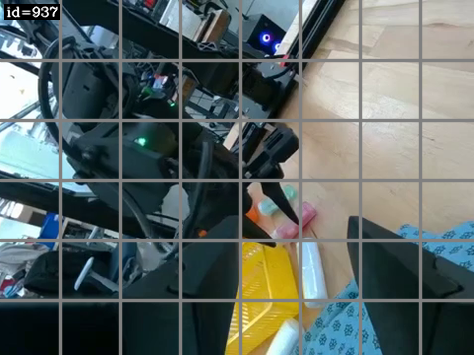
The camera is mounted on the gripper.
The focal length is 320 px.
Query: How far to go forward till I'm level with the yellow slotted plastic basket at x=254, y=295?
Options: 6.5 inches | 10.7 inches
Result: 10.7 inches
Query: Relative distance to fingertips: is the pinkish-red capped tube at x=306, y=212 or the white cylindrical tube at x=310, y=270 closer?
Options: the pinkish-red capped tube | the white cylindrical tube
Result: the white cylindrical tube
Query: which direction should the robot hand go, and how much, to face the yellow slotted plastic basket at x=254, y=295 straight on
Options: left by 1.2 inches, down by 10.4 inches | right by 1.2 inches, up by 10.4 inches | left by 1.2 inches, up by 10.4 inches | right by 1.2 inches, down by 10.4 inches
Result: left by 1.2 inches, down by 10.4 inches
